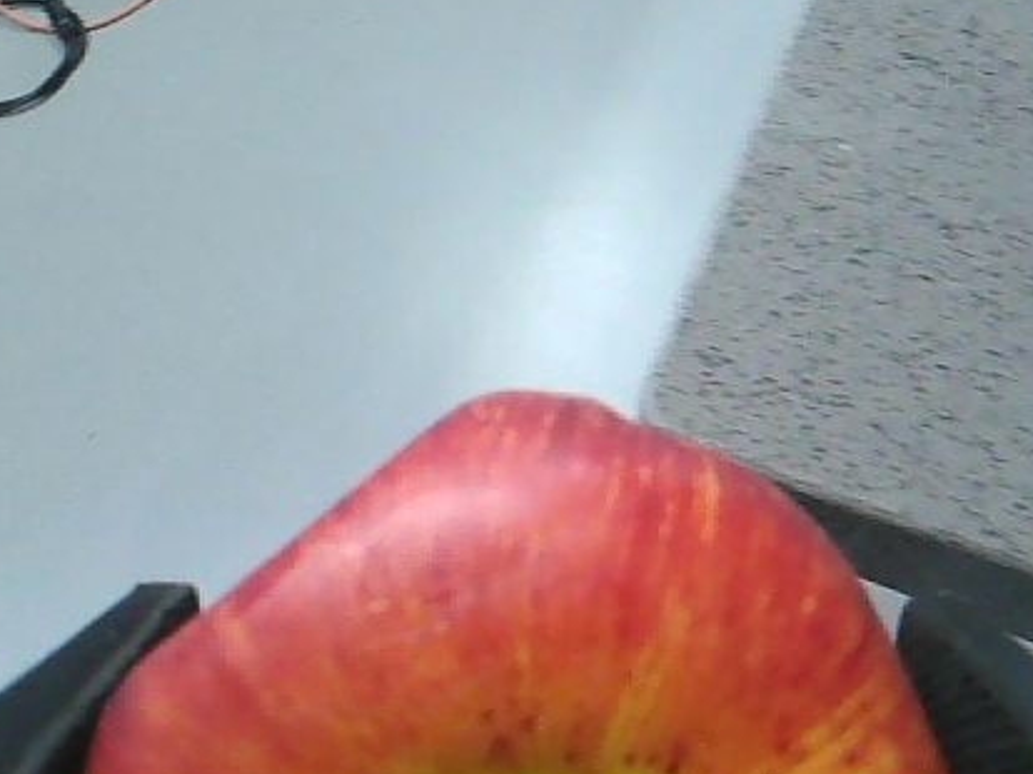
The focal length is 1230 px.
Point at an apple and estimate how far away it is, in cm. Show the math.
Pixel: (555, 727)
Endpoints: (111, 700), (916, 700)
Apparent size = 916 - 111 = 805 px
True size ≈ 6.2 cm
Depth = focal length × true size / apparent size = 1230 × 6.2 / 805 = 9.5 cm
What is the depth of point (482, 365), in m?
1.328
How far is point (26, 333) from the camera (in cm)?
134.4
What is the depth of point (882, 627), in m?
0.100
